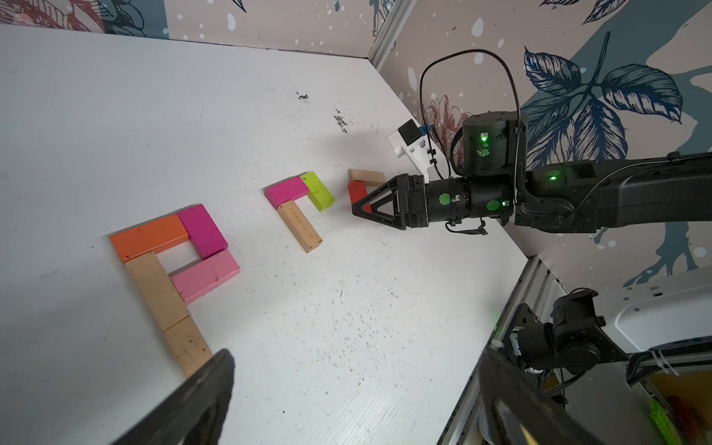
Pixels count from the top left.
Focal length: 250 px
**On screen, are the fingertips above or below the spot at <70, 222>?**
below

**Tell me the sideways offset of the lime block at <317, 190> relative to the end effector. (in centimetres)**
left 5.9 centimetres

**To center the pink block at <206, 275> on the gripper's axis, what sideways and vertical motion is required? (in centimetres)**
left 15.9 centimetres / down 8.5 centimetres

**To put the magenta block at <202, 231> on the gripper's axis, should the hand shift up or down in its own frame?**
down

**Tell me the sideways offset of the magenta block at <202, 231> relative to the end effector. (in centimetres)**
left 17.5 centimetres

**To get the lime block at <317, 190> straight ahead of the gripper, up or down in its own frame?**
down

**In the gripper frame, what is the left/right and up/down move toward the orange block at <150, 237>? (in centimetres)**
left 21.3 centimetres / down 4.7 centimetres

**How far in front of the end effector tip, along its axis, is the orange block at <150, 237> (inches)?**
6.4 inches

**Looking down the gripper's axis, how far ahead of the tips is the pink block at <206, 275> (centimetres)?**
15.1 centimetres

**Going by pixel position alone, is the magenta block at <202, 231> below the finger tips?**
no

